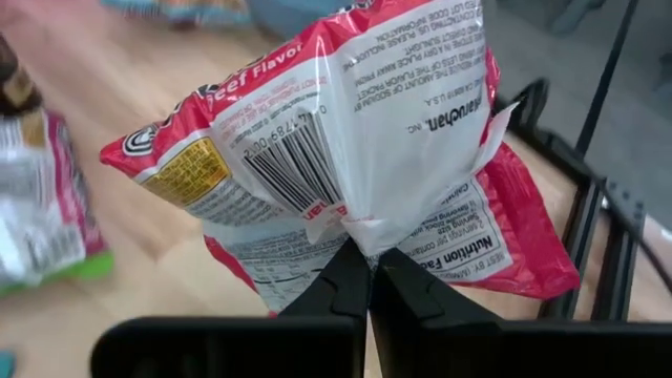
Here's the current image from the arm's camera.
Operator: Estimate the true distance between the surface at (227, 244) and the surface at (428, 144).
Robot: 7.2 centimetres
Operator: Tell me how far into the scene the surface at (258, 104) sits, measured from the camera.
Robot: 9.3 centimetres
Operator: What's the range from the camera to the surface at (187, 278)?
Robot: 25.9 centimetres
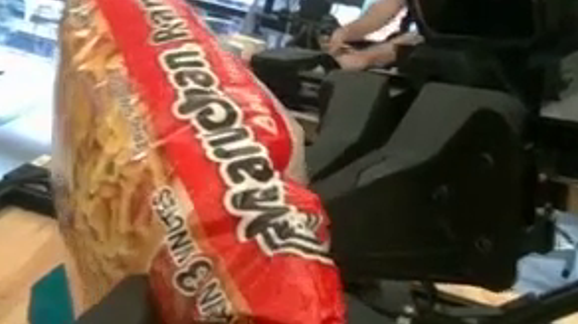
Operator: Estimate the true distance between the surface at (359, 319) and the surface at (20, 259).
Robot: 51.9 centimetres
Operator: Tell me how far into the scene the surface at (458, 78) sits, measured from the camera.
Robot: 21.0 centimetres
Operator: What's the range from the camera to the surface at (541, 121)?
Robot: 19.6 centimetres
